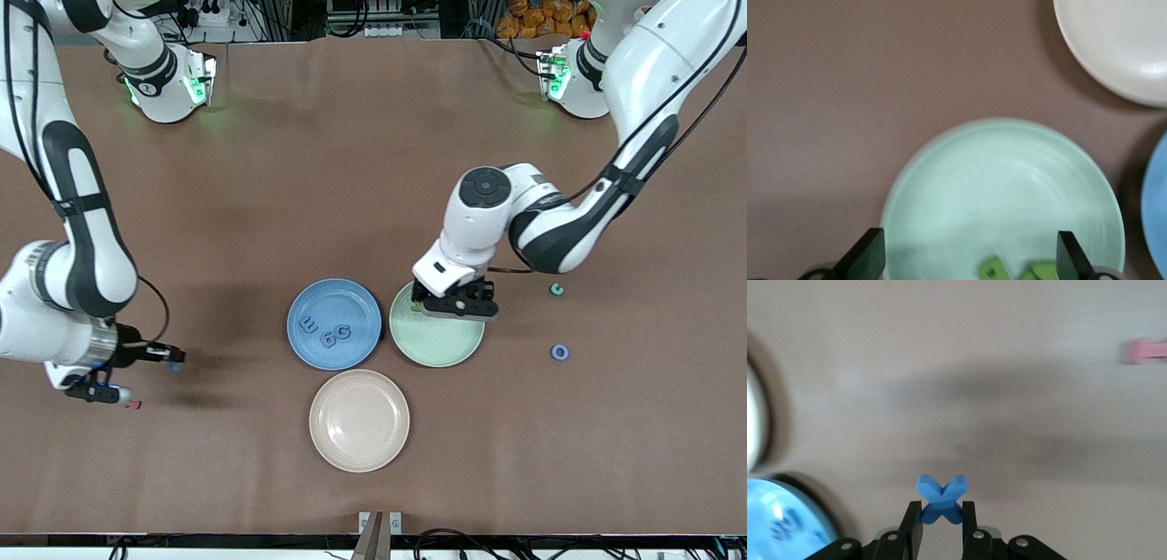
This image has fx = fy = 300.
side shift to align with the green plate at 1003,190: Right 2 cm
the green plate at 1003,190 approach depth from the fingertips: 9 cm
